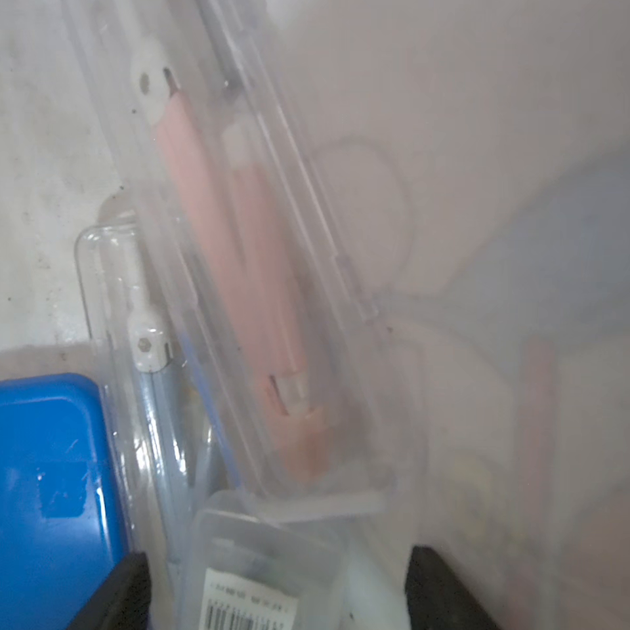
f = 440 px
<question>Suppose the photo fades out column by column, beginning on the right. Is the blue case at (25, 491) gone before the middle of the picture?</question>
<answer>no</answer>
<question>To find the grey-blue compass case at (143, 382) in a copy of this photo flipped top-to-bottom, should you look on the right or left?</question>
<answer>left</answer>
